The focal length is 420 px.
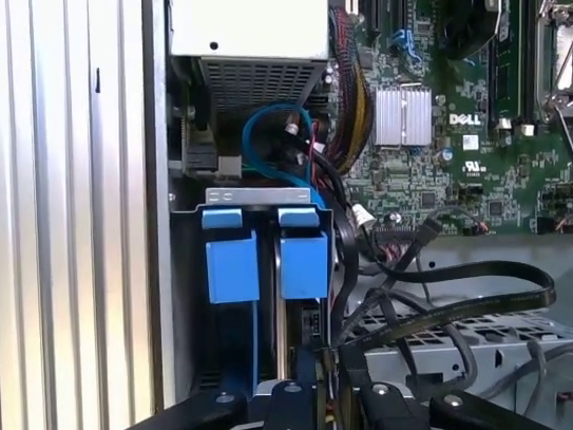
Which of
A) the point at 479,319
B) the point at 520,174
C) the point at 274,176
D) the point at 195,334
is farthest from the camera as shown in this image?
the point at 520,174

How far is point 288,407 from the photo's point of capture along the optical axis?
98 mm

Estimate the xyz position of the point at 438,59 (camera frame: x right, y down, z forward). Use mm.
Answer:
(118, -120, 324)

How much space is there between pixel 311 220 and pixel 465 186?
204mm

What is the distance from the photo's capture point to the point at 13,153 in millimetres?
311

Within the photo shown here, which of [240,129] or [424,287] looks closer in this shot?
[240,129]

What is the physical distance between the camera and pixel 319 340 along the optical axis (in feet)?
0.606

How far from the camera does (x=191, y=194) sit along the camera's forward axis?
0.197m

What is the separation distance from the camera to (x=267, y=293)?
7.53 inches

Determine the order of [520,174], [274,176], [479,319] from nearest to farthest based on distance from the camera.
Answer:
1. [274,176]
2. [479,319]
3. [520,174]

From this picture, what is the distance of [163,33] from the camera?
15.9 centimetres

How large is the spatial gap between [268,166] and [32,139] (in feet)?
0.635

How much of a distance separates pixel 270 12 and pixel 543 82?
0.272 meters

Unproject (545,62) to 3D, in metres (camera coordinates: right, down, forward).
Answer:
(0.208, -0.122, 0.333)

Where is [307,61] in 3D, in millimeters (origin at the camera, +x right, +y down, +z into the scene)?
(9, -61, 170)

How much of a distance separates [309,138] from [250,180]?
0.041 metres

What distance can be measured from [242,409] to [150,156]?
0.100 m

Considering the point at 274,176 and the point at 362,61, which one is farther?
the point at 362,61

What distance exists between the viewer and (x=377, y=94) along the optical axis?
12.30 inches

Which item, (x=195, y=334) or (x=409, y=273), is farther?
(x=409, y=273)

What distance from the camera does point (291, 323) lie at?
0.184 m

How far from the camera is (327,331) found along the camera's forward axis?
0.612 feet

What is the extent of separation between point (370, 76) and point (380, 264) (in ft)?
0.469
